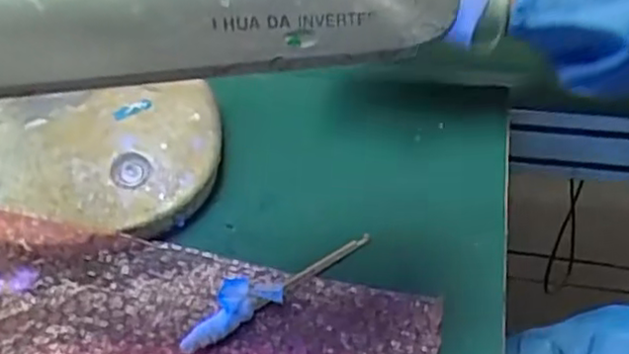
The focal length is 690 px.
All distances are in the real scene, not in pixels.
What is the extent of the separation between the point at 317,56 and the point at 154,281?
10.24 inches

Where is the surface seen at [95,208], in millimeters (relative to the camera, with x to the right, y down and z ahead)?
(-153, 22, 487)

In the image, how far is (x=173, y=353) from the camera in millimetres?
435

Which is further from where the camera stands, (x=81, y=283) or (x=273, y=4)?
(x=81, y=283)

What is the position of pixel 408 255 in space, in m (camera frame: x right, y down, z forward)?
(0.065, 0.054, 0.470)

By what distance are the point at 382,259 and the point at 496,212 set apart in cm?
10.8

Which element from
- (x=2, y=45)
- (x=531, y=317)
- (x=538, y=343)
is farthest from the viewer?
(x=531, y=317)

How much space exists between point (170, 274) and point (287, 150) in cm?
14.2

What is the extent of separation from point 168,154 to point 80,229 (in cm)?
8.1

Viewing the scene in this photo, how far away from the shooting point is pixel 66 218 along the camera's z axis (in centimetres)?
48.5

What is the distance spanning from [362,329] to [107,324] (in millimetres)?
168

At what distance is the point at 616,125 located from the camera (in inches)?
22.40

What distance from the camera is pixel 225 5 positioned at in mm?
252

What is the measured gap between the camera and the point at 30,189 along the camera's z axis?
501 millimetres

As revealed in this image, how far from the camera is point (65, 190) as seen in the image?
493mm

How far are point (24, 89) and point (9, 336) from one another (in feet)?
0.890

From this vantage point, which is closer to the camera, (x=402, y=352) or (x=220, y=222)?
(x=402, y=352)

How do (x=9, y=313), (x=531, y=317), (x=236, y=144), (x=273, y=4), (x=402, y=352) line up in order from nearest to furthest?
(x=273, y=4) < (x=402, y=352) < (x=9, y=313) < (x=236, y=144) < (x=531, y=317)

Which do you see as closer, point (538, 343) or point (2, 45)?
point (2, 45)

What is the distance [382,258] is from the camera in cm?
46.8

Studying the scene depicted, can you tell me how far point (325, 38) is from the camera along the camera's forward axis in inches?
10.50

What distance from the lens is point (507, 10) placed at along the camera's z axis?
459mm

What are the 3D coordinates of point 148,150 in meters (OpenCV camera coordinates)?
(-0.120, -0.019, 0.507)
